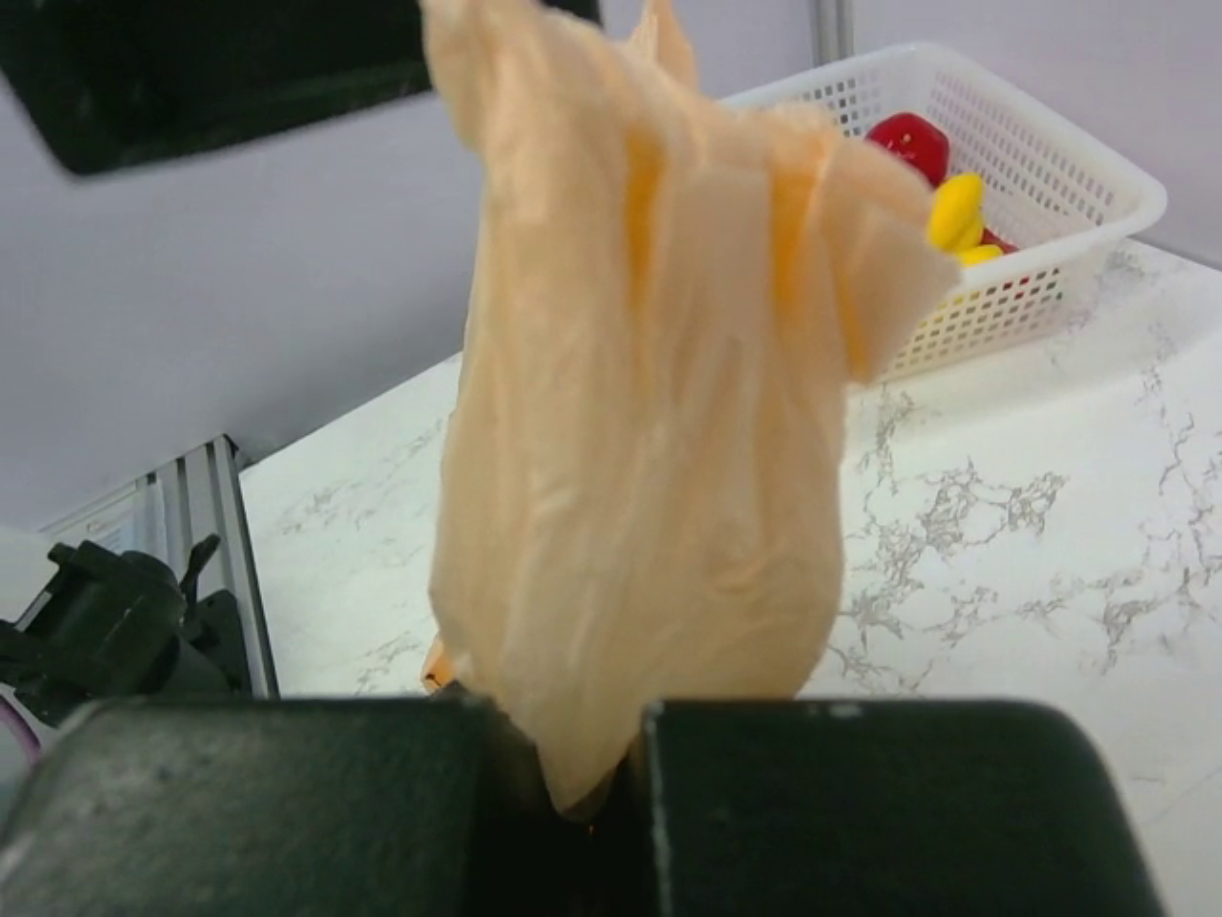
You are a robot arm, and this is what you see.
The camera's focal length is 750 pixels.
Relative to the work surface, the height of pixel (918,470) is 0.0 centimetres.
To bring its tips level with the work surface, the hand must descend 27.1 centimetres.
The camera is 38.8 centimetres above the work surface.
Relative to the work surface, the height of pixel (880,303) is 33.3 centimetres.
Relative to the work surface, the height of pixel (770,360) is 33.3 centimetres.
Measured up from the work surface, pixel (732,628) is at 31.7 centimetres.
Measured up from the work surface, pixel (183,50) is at 36.5 centimetres.
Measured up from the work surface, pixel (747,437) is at 33.0 centimetres.
